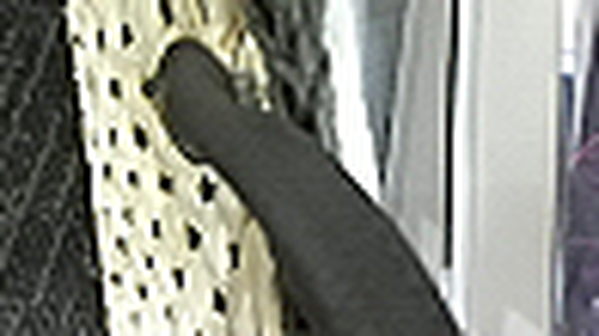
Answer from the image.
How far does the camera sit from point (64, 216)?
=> 9.2 in.
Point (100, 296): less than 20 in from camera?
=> Yep.
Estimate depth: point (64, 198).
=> 9.2 in.
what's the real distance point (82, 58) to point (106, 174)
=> 1.8 in.
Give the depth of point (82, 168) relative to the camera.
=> 9.3 in.
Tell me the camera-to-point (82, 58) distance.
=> 8.2 in.
